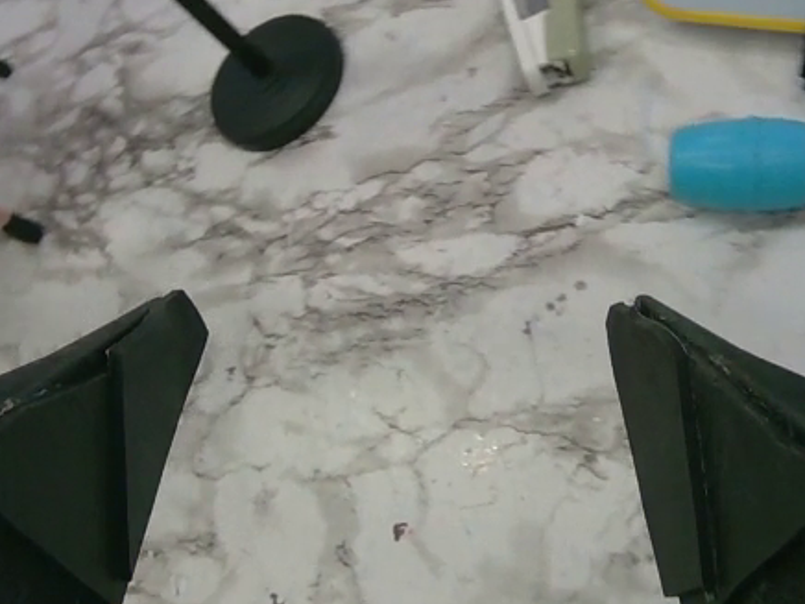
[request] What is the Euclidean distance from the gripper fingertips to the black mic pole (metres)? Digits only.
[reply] 0.403
